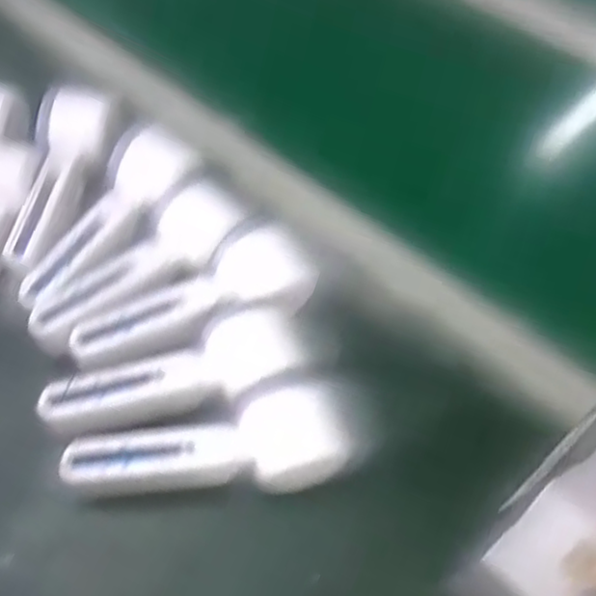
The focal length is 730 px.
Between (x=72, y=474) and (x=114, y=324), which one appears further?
(x=114, y=324)

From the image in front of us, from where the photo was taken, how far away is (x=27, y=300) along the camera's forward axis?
46.1 cm

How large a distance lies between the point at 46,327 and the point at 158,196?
0.12m

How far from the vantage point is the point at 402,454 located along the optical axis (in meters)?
0.47

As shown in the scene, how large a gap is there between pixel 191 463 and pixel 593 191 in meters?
0.63

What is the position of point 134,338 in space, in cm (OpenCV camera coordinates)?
(-10.4, 2.6, 45.1)

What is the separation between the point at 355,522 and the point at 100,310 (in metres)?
0.20

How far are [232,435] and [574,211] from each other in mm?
594

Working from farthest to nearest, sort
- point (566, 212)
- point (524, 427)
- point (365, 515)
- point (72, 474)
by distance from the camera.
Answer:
point (566, 212), point (524, 427), point (365, 515), point (72, 474)

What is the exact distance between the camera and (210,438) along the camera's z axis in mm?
422

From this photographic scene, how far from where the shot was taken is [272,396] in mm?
432

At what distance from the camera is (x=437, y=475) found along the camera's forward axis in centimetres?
46.9

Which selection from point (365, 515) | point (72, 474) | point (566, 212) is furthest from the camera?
point (566, 212)

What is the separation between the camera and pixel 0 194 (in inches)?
20.03

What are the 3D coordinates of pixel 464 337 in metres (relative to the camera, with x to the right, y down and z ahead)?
(0.110, 0.027, 0.516)

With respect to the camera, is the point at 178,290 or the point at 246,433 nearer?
the point at 246,433

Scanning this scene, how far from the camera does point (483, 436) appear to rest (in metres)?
0.48

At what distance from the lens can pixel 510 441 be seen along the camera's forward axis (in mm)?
486

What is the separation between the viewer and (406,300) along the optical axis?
20.23 inches

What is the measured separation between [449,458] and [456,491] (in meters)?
0.02

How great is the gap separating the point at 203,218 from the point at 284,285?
0.07 m

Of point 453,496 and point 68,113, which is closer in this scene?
point 453,496

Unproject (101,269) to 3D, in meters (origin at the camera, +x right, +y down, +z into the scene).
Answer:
(-0.130, -0.019, 0.472)
